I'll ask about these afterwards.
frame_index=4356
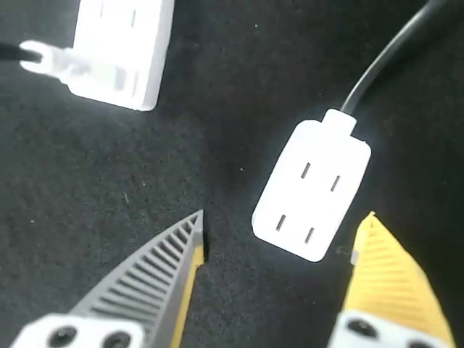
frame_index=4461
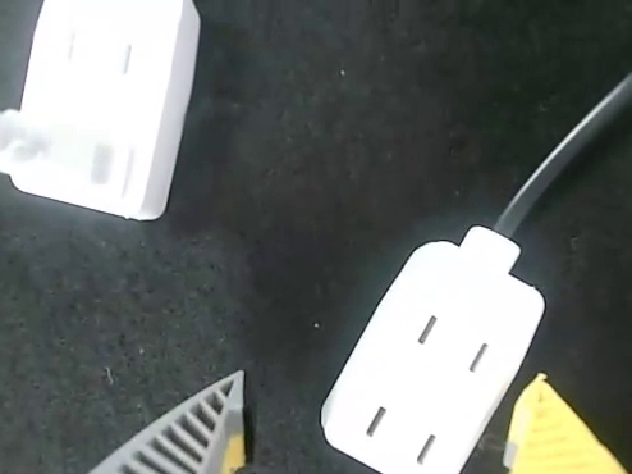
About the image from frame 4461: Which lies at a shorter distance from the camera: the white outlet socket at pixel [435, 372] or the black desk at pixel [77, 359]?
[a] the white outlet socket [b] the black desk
[a] the white outlet socket

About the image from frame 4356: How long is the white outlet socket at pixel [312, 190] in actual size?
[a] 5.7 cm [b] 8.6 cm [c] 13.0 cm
[a] 5.7 cm

